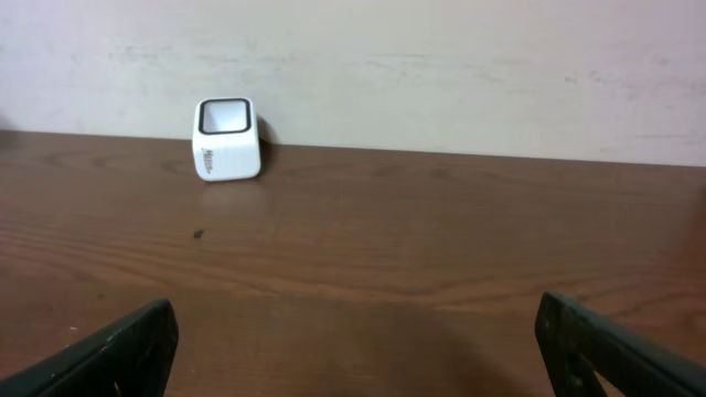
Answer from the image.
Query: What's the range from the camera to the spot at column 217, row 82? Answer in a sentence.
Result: The depth is 0.564 meters.
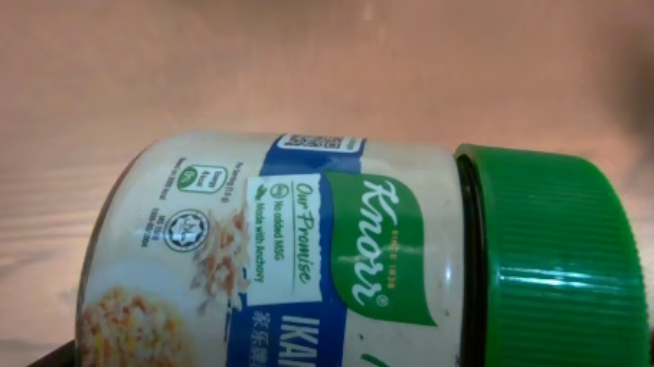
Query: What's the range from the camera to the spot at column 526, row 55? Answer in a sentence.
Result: The depth is 0.367 meters.
